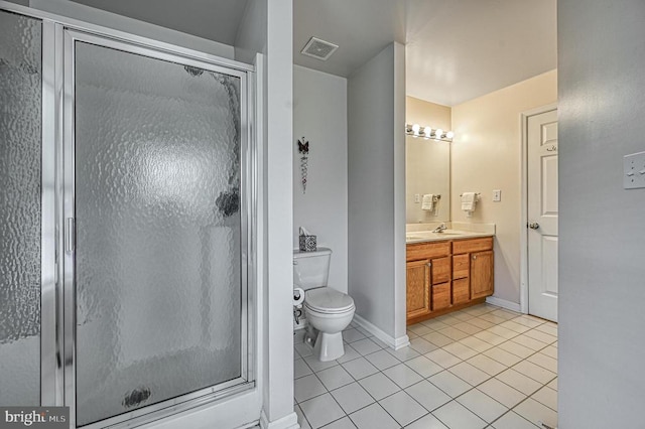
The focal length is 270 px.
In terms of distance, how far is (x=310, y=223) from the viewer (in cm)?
252

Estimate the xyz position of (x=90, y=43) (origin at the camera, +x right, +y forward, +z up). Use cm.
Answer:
(-97, 111, 71)

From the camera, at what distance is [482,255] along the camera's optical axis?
2883mm

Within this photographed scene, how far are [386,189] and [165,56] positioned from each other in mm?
1650

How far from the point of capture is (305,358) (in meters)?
1.99

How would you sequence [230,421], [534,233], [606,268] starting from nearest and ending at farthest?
[606,268], [230,421], [534,233]

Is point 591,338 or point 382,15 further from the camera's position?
point 382,15

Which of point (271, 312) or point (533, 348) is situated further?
point (533, 348)

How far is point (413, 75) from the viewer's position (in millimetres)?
2619

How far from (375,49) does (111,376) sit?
268 centimetres

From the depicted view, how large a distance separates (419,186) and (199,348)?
8.89 feet

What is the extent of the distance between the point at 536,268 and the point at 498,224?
0.55 m

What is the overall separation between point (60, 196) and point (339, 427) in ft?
5.34

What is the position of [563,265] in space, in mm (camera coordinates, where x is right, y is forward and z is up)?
(1073, 1183, -226)

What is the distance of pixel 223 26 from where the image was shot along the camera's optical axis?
1885 millimetres

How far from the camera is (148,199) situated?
1.23m

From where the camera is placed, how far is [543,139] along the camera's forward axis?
2600 millimetres

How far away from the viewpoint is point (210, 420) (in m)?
1.27

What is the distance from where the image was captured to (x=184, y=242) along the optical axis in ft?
4.29

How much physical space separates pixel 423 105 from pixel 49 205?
3.39 metres

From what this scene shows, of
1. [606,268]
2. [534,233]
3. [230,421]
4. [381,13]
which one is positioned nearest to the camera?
[606,268]

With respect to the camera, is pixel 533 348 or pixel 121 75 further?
pixel 533 348

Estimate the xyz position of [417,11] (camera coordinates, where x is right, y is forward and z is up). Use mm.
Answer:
(628, 1754, 1338)
